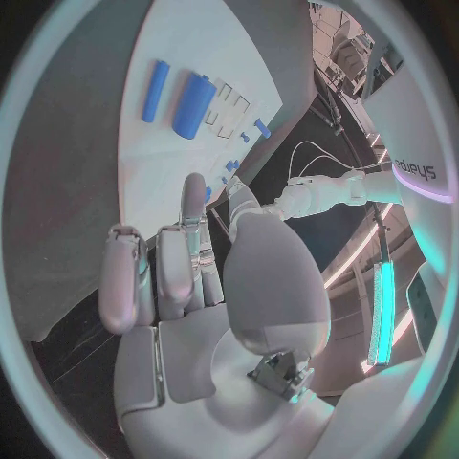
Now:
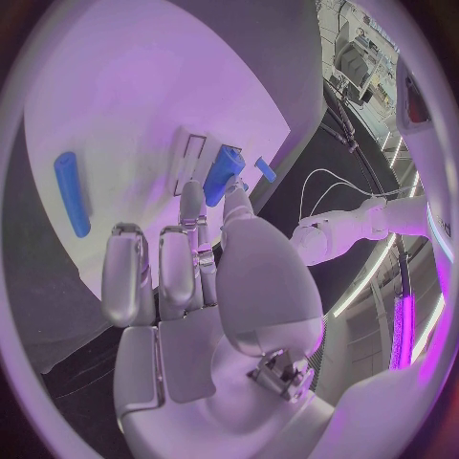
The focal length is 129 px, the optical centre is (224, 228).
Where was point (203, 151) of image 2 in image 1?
[228, 97]
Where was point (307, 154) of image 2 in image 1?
[297, 131]
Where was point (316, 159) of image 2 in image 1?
[305, 136]
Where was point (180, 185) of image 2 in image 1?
[210, 116]
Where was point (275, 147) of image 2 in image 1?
[270, 114]
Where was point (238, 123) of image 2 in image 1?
[248, 87]
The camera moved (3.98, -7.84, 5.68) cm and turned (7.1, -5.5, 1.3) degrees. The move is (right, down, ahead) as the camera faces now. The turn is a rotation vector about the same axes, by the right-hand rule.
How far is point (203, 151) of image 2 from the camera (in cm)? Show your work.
Same point in image 1: (228, 97)
Lens distortion: too large to triangulate
Depth by eye ≈ 11.6 cm
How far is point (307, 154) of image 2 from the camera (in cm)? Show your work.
Same point in image 1: (297, 131)
Lens distortion: too large to triangulate
Depth by eye ≈ 57.1 cm
